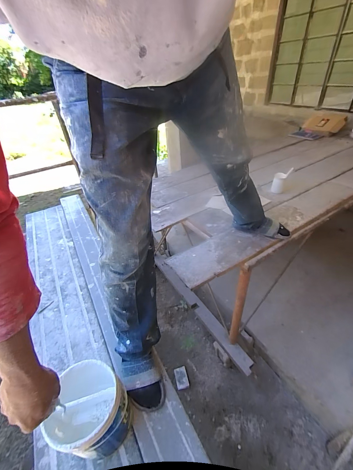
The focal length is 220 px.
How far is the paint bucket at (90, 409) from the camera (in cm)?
55.5
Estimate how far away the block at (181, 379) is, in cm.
143.8
